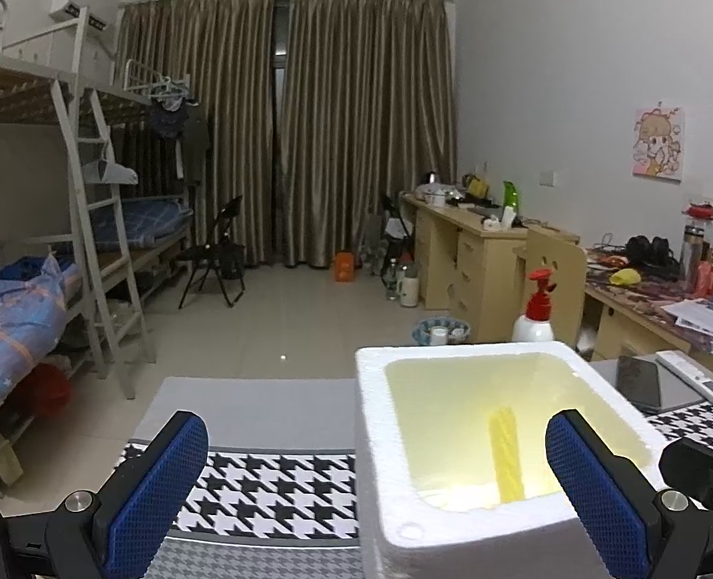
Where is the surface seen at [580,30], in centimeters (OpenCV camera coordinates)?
(113.2, -134.5, 157.3)

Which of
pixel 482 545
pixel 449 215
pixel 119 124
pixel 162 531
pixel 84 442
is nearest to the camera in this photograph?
pixel 162 531

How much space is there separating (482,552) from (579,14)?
92.46 inches

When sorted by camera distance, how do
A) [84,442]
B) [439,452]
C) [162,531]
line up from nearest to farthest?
[162,531] → [439,452] → [84,442]

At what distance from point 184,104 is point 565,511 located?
9.857 feet

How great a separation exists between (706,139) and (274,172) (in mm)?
3333

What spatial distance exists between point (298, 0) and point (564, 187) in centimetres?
284.4

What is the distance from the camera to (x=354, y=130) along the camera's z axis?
346.3cm

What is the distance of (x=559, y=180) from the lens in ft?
6.521

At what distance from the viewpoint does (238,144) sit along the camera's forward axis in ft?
11.042

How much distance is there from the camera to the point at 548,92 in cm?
197.9

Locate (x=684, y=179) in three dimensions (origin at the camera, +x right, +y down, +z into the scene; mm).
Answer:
(1195, -413, 1112)

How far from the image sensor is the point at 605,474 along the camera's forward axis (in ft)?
0.233

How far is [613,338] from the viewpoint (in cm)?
93.2

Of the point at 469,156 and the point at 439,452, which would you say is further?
the point at 469,156

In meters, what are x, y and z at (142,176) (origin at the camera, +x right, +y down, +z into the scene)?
(-1.976, -1.037, 3.319)

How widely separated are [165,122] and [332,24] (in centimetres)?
179.5

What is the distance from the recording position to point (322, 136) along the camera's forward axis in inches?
134.47

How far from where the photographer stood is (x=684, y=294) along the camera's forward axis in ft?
3.062

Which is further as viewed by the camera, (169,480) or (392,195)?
(392,195)

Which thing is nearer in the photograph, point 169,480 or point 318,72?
point 169,480

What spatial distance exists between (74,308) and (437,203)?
2.238 metres

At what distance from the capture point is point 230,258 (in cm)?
310.4
